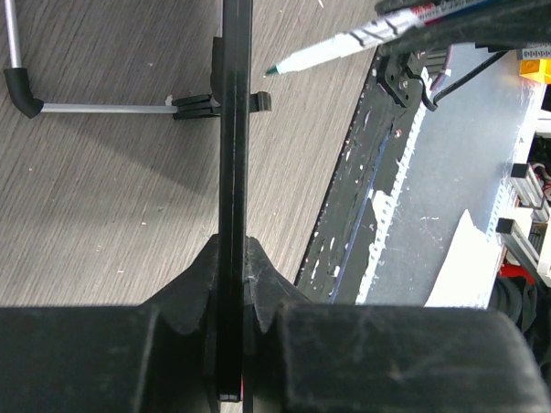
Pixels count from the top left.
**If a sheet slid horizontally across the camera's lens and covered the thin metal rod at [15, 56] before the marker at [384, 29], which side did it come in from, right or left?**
left

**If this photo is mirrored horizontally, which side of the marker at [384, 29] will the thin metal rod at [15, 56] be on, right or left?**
right

